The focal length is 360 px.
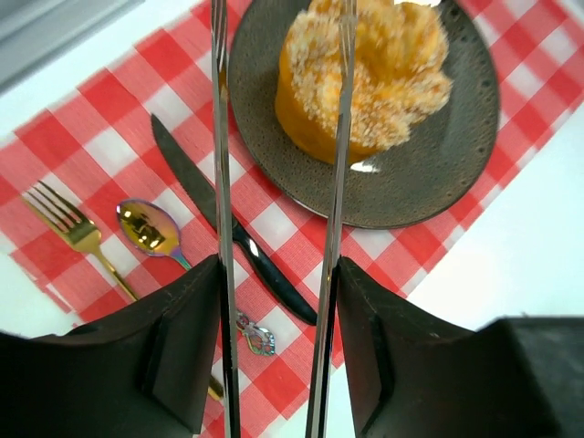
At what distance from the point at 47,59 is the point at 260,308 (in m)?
0.255

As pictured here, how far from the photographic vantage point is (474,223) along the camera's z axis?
0.332m

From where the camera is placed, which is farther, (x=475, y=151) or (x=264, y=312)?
(x=475, y=151)

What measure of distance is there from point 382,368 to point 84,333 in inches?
2.37

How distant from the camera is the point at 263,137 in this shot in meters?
0.287

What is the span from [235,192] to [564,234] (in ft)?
1.058

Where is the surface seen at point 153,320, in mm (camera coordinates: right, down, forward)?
(-32, 23, 80)

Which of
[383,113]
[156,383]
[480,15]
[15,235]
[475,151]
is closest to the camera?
[156,383]

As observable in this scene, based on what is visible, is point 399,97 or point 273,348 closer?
point 399,97

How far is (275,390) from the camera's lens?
285 mm

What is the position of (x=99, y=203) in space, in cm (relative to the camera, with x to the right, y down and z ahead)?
(-15.0, -1.3, 27.1)

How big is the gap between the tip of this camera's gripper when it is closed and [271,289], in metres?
0.146

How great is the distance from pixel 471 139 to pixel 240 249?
227 mm

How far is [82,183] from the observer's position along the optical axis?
0.270m

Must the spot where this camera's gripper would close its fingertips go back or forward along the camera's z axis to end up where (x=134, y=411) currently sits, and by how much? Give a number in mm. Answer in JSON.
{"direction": "back", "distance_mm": 80}

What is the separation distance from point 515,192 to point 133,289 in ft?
1.158

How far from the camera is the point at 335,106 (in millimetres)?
234

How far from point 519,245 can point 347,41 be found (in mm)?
252

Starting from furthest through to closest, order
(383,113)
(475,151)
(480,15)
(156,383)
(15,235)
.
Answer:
(480,15), (475,151), (15,235), (383,113), (156,383)

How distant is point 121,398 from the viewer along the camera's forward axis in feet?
0.207

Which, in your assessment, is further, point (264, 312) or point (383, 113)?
point (264, 312)

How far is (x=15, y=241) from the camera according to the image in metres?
0.258

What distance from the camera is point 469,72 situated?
32.6cm

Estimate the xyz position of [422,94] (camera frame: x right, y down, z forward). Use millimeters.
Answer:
(86, -85, 242)

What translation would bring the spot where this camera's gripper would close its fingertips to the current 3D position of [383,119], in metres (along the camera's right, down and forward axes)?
(0.065, -0.085, 0.086)

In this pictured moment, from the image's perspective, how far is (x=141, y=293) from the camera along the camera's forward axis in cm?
27.3

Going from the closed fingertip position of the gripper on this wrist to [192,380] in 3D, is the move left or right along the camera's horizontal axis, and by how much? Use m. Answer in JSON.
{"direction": "left", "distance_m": 0.024}
